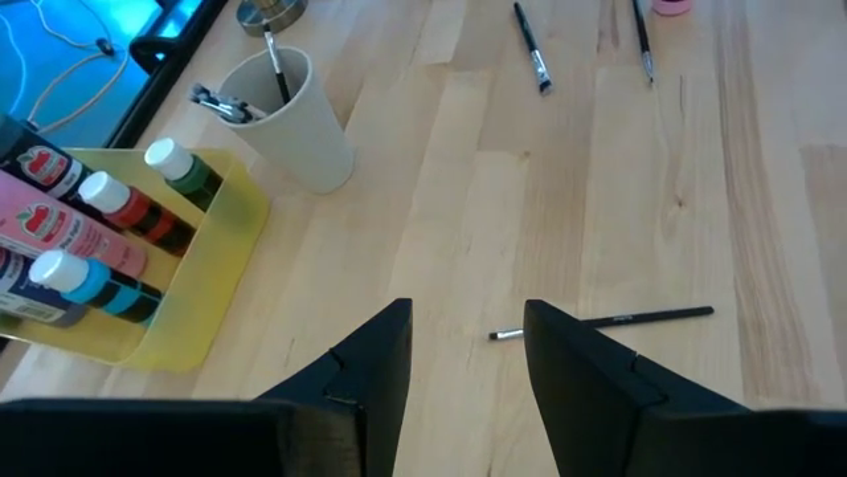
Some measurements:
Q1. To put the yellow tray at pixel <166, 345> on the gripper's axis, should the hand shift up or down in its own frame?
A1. down

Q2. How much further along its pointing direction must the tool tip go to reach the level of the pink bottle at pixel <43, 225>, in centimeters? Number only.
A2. 21.8

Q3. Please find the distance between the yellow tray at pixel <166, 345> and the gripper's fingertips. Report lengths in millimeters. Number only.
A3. 285

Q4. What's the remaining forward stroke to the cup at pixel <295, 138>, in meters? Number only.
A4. 0.237

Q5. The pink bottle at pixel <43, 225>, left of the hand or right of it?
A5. left

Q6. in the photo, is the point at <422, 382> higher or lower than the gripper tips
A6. lower

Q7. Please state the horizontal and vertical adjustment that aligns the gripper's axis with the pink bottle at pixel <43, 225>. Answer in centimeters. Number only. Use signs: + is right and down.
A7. -31.2, 4.5

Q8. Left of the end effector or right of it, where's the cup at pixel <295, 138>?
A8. left

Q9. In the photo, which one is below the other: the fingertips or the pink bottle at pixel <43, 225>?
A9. the fingertips

